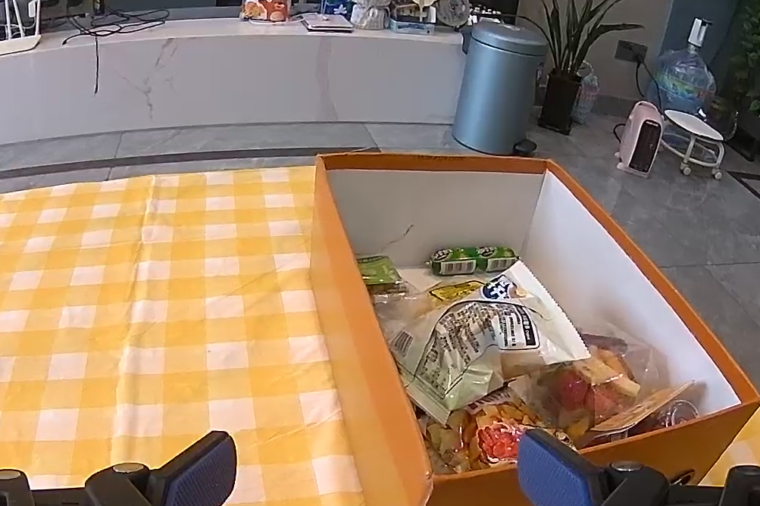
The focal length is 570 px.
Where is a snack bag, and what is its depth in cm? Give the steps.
Pixel: (488, 337)
Endpoints: (463, 297), (502, 383)
Apparent size = √((502 - 463)² + (383 - 297)²) = 94 px
True size ≈ 5.3 cm
Distance = focal length · true size / apparent size = 570 · 5.3 / 94 = 32.1 cm
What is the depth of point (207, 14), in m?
1.60
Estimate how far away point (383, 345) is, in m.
0.26
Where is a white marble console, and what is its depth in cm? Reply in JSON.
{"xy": [211, 70], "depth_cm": 149.8}
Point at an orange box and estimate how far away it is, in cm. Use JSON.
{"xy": [404, 207], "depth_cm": 45.3}
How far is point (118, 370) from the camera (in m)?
0.37
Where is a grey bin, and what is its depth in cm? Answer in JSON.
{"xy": [505, 54], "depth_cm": 147.9}
